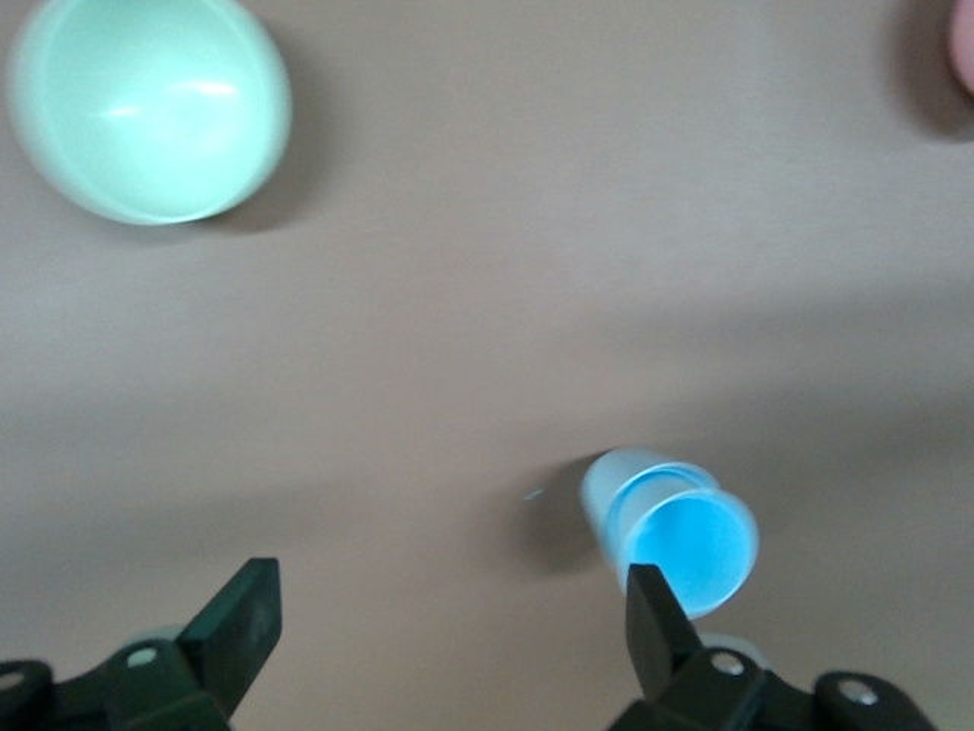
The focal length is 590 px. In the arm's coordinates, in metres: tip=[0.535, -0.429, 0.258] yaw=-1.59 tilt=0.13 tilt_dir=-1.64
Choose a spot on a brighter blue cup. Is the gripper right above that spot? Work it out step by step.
Brighter blue cup: at (694, 524)
Spot straight below the gripper: (431, 425)
Gap right in the image ≈ 0.159 m
Gap up in the image ≈ -0.054 m
Image right, in the arm's axes = (cos(yaw), sin(yaw)) = (cos(-1.59), sin(-1.59)) = (-0.019, -1.000)
Image up, in the arm's axes = (-sin(yaw), cos(yaw)) = (1.000, -0.019)
Move = gap right * image right + gap up * image up = 0.159 * (-0.019, -1.000) + (-0.054) * (1.000, -0.019) = (-0.057, -0.158) m
New position = tip + move = (0.535, -0.429) + (-0.057, -0.158) = (0.478, -0.587) m
Distance to move = sqrt((-0.057)^2 + (-0.158)^2) = 0.168 m
Lined up (within 0.02 m)? 0.168 >= 0.02, so no
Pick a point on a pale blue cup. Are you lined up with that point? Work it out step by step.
Pale blue cup: at (149, 105)
Spot straight below the gripper: (431, 425)
Gap right in the image ≈ -0.170 m
Gap up in the image ≈ 0.213 m
Image right, in the arm's axes = (cos(yaw), sin(yaw)) = (cos(-1.59), sin(-1.59)) = (-0.019, -1.000)
Image up, in the arm's axes = (-sin(yaw), cos(yaw)) = (1.000, -0.019)
Move = gap right * image right + gap up * image up = -0.170 * (-0.019, -1.000) + 0.213 * (1.000, -0.019) = (0.216, 0.166) m
New position = tip + move = (0.535, -0.429) + (0.216, 0.166) = (0.751, -0.263) m
Distance to move = sqrt(0.216^2 + 0.166^2) = 0.272 m
Lined up (within 0.02 m)? 0.272 >= 0.02, so no
